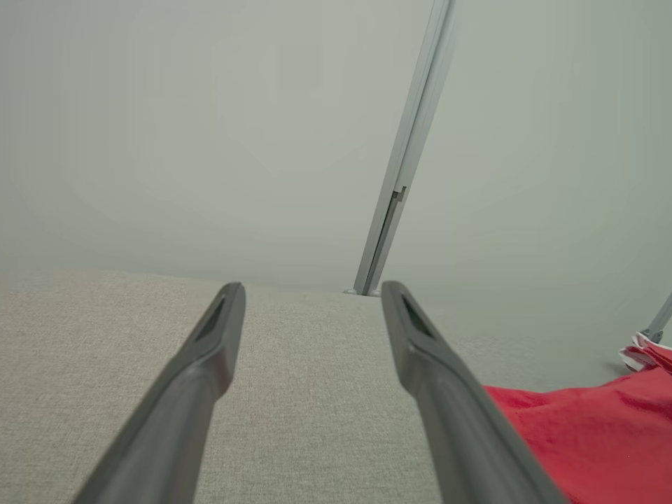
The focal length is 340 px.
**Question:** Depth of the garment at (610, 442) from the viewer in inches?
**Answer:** ~10.1 inches

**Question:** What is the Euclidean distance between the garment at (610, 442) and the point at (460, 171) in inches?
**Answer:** ~24.5 inches

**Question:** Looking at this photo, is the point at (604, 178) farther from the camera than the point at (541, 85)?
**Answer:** Yes

